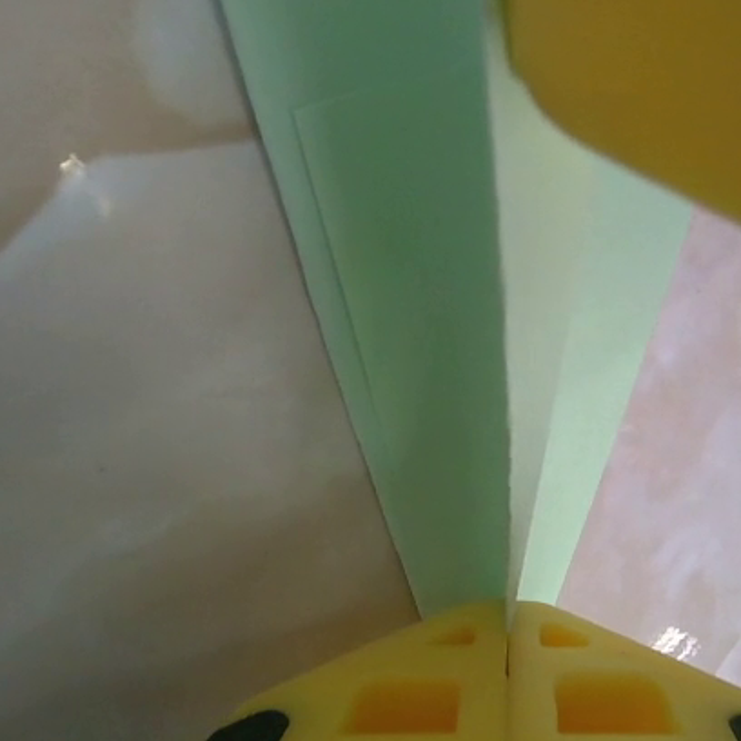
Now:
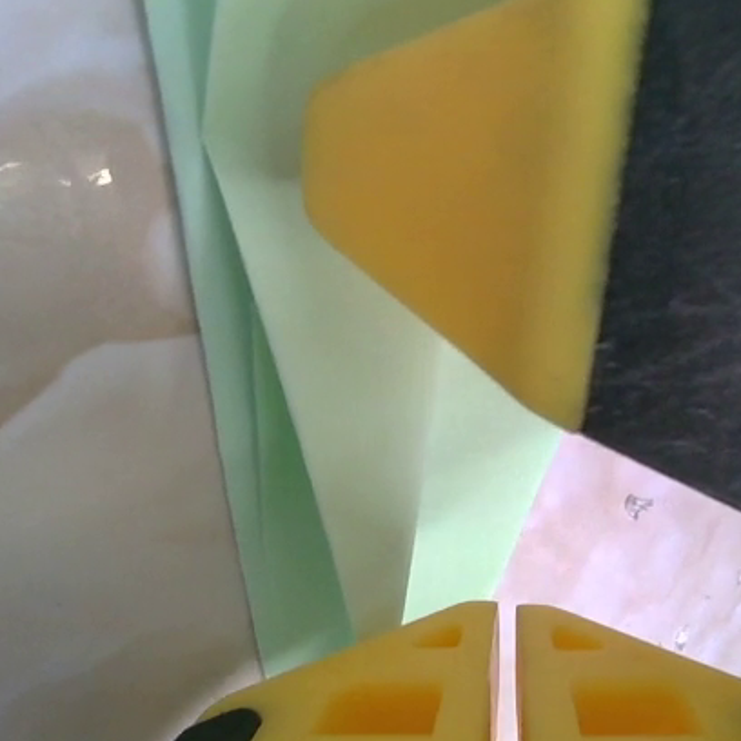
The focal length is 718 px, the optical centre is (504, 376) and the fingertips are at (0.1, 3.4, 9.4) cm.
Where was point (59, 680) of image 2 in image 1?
[118, 553]
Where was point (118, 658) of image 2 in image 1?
[184, 529]
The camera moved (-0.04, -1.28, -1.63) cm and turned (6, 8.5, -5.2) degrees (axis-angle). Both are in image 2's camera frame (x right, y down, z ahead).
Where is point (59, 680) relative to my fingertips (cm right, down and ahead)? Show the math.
Match in image 1: (118, 553)
Lens distortion: small
With the camera's turn undone = (118, 553) rotated by (-6, -8.5, 5.2) degrees = (-69, 612)
Disparity in x = -69 − 59 = -128 px
Pixels from centre = -69 − 504 = -573 px
Depth = (focal length × move right − pixels from centre × move ahead) / disparity = (718 × (-0.04) − (-573) × (-1.63)) / (-128) = (-28.72 − 933.99) / (-128) = -962.71 / (-128) = 7.5 cm
Right of the camera = (x − centre x) × depth / focal length = (59 − 504) × 7.5 / 718 = -4.6 cm
Down from the camera = (y − centre y) × depth / focal length = (680 − 376) × 7.5 / 718 = 3.2 cm
From the fingertips = (right, down, depth) − fingertips = (-4.6, 3.2, 7.5) − (0.1, 3.4, 9.4) = (-4.7, -0.2, -1.9) cm
Is that point where the fingertips would close? maybe
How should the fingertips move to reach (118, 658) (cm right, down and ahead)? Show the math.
Match in image 1: (184, 529)
Lens distortion: small
With the camera's turn undone = (184, 529) rotated by (-6, -8.5, 5.2) degrees = (17, 588)
Disparity in x = 17 − 118 = -101 px
Pixels from centre = 17 − 504 = -487 px
Depth = (focal length × move right − pixels from centre × move ahead) / disparity = (718 × (-0.04) − (-487) × (-1.63)) / (-101) = (-28.72 − 793.81) / (-101) = -822.53 / (-101) = 8.1 cm
Right of the camera = (x − centre x) × depth / focal length = (118 − 504) × 8.1 / 718 = -4.4 cm
Down from the camera = (y − centre y) × depth / focal length = (658 − 376) × 8.1 / 718 = 3.2 cm
From the fingertips = (right, down, depth) − fingertips = (-4.4, 3.2, 8.1) − (0.1, 3.4, 9.4) = (-4.5, -0.2, -1.3) cm
Is that point where the fingertips would close? maybe
